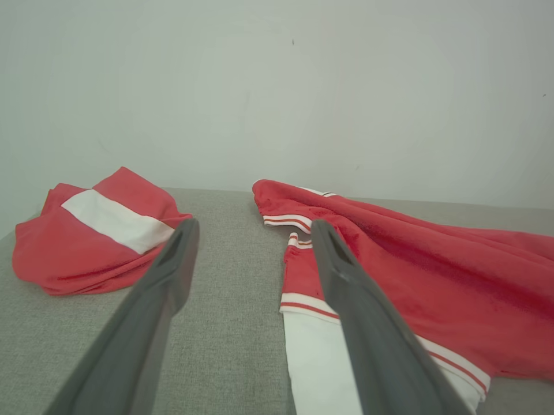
- For this image, determine the depth of point 464,172. No need to be exact.
- Approximately 71cm
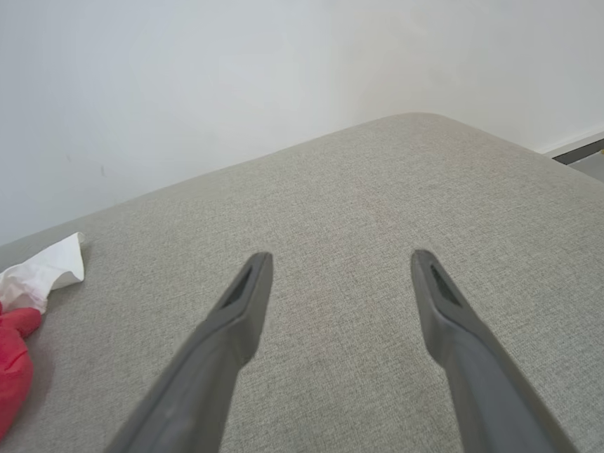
- For this image, determine the depth of point 593,259. No need to be exact.
- Approximately 18cm
